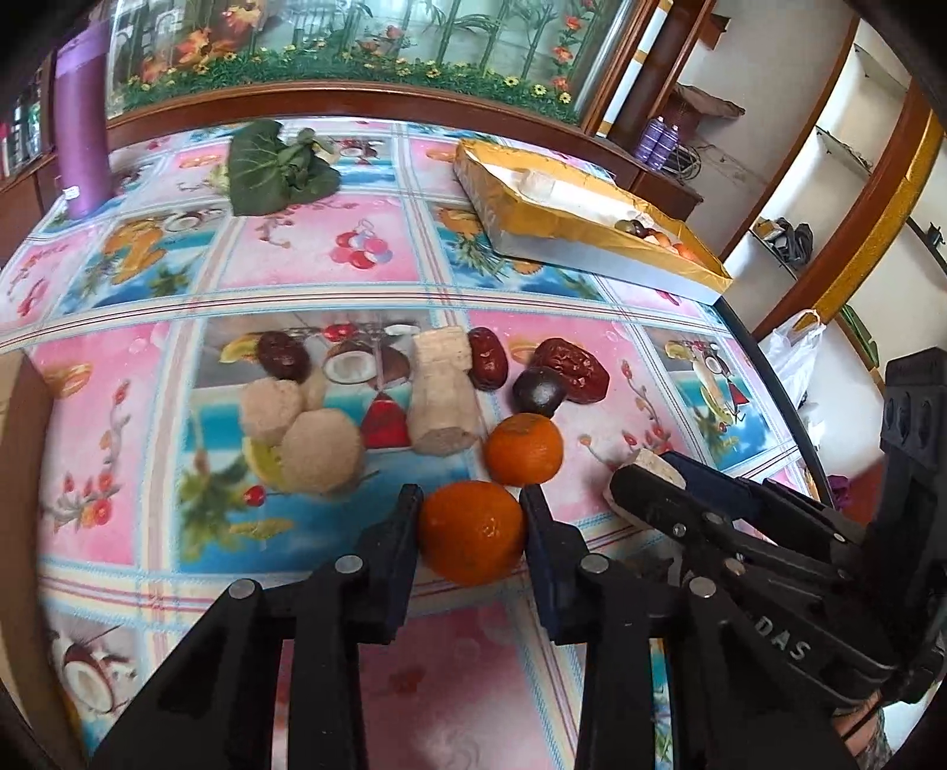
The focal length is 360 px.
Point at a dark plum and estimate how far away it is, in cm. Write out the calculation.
Location: (537, 391)
Edges: (512, 386), (566, 396)
Size in pixels = sqrt((566 - 512)**2 + (396 - 386)**2) = 55 px
Actual size ~ 2.6 cm
Distance = focal length * actual size / size in pixels = 360 * 2.6 / 55 = 17.0 cm
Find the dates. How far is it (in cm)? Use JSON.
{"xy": [571, 369], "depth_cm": 17.7}
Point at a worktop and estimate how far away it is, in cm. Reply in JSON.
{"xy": [615, 356], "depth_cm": 22.9}
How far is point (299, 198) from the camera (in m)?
0.236
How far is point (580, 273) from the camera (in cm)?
28.4
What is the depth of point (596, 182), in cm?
39.1
